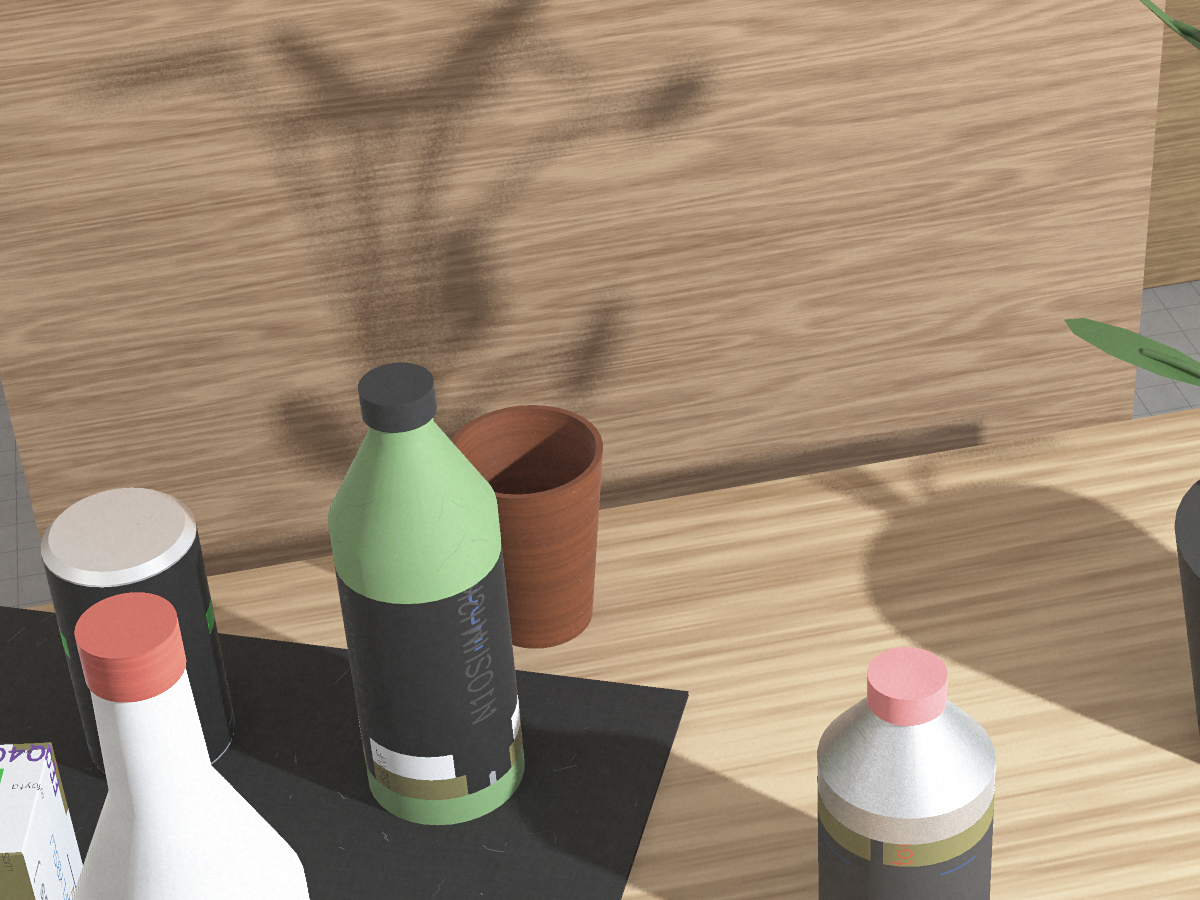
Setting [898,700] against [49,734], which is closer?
[898,700]

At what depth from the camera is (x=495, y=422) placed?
116.5 centimetres

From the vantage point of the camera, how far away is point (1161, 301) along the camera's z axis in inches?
98.17

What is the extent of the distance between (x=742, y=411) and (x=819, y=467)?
77 millimetres

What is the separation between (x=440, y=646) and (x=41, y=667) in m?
0.26

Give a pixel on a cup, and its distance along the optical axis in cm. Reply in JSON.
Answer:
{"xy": [544, 520], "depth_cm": 112.1}

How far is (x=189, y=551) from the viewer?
105.8 centimetres

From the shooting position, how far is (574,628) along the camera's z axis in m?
1.18

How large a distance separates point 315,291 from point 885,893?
69.8cm

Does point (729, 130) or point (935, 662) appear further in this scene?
point (729, 130)

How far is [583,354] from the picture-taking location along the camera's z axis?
1.61m

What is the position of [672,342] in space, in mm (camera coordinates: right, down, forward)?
(47, -69, 1615)

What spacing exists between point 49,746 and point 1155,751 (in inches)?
18.64

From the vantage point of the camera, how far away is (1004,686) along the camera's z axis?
3.724 feet

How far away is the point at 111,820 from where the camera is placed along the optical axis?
30.15 inches

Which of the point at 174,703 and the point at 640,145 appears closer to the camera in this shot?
the point at 174,703

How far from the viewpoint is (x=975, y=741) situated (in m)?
0.95

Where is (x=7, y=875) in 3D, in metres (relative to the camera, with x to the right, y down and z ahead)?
(-0.232, 0.167, 0.982)
